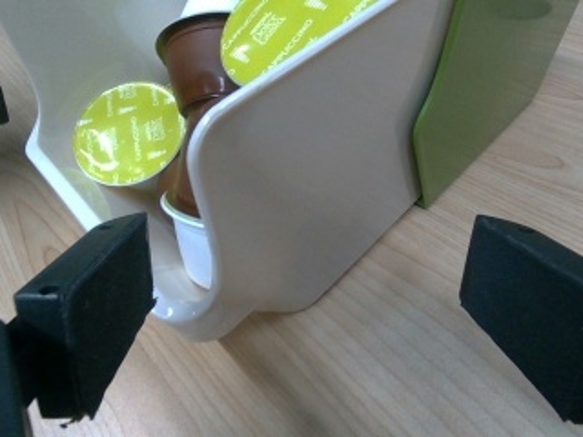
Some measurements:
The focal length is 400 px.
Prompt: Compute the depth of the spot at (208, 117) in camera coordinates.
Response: Roughly 7.1cm from the viewpoint.

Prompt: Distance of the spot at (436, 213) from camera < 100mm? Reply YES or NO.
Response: NO

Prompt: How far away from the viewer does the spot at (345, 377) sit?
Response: Roughly 15.0cm from the viewpoint.

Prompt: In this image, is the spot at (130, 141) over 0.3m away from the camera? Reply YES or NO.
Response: NO

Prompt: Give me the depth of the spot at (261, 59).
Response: 12.3cm.

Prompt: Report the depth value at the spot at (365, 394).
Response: About 14.6cm.

